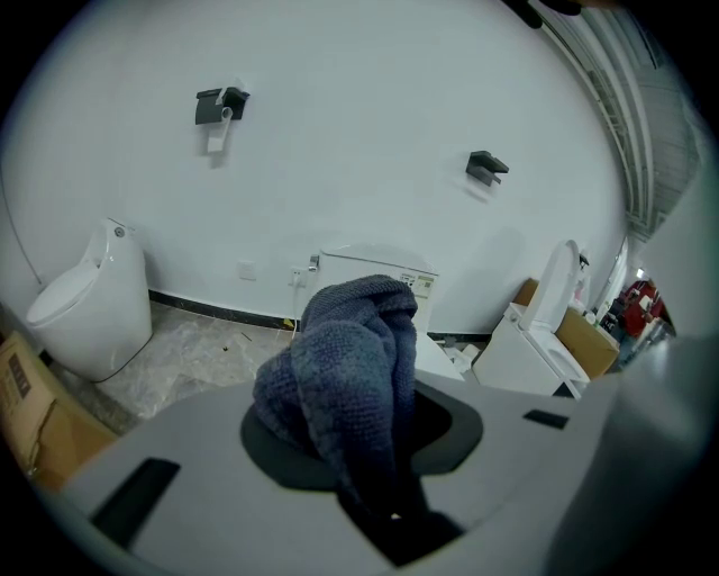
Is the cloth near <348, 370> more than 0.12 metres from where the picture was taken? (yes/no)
no
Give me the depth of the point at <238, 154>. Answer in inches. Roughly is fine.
It's about 19 inches away.
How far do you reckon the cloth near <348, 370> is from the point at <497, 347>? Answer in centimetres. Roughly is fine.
Around 114 centimetres.
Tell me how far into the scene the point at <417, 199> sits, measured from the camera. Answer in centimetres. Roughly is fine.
65 centimetres from the camera.
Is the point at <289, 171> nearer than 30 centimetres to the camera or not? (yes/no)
no
